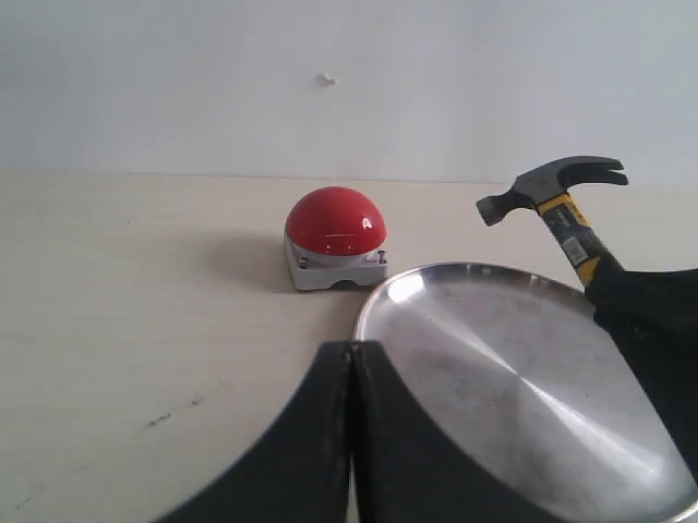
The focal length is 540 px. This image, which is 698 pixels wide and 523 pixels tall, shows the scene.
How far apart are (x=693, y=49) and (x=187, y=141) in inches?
24.33

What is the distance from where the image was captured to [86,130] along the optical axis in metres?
0.577

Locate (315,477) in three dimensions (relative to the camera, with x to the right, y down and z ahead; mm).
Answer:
(-4, 30, 67)

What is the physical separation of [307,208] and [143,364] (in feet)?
0.602

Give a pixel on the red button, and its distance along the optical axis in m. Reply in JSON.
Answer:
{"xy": [335, 221], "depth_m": 0.461}

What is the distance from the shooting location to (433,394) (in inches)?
14.84

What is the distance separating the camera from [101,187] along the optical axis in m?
0.581

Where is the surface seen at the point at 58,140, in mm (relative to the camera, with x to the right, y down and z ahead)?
(-308, -104, 577)

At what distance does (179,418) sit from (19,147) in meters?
0.399

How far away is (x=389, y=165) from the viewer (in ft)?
2.229

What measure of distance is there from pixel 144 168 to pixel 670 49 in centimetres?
64.1

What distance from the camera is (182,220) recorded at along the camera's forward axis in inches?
21.43

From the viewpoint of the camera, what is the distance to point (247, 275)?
1.567 feet

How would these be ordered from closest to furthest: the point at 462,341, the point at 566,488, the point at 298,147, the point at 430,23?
the point at 566,488 < the point at 462,341 < the point at 430,23 < the point at 298,147

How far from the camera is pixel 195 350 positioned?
0.388 metres

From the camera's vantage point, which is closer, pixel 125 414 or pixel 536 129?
pixel 125 414

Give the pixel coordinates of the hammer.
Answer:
[551, 185]

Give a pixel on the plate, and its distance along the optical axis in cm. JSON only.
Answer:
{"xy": [513, 372], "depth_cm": 41.2}

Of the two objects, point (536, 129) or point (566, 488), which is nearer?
point (566, 488)

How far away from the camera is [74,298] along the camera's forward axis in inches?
16.59
